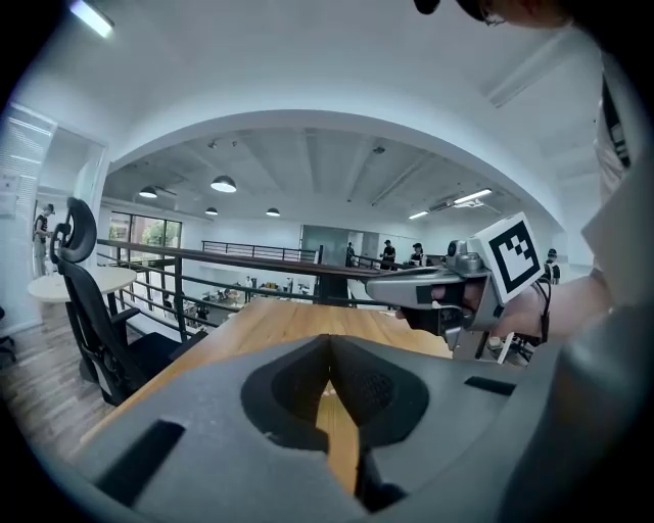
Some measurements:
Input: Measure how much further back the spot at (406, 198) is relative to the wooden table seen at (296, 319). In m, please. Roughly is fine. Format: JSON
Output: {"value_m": 4.8}
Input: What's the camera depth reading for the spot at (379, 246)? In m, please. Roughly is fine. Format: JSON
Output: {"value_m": 7.3}
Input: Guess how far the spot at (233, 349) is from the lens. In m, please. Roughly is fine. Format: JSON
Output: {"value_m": 0.4}
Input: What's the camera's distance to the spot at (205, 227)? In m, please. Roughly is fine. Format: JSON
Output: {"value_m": 6.5}
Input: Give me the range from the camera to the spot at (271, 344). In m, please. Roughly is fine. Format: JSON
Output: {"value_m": 0.5}
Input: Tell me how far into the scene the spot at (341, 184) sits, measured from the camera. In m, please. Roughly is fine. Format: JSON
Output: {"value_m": 5.5}
